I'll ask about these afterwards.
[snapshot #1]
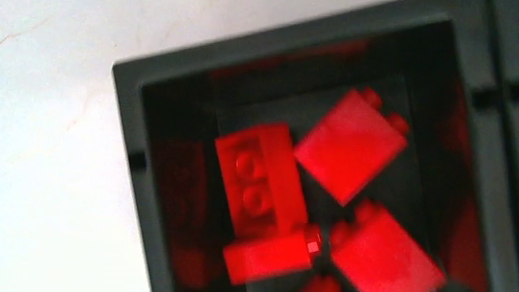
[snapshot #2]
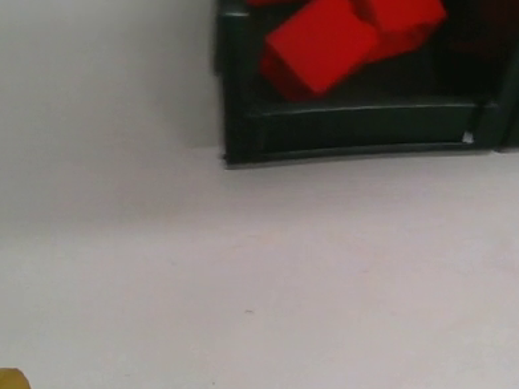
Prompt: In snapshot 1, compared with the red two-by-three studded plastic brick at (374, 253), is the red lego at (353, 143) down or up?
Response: Up.

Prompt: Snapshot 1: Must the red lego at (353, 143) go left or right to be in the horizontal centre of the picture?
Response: Left.

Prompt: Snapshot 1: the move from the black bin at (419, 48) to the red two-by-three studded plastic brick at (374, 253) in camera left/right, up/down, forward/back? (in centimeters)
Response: 1.1 centimetres to the left / 8.0 centimetres down / 2.3 centimetres forward.

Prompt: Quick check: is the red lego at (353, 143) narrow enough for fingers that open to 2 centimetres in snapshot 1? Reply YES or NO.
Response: NO.

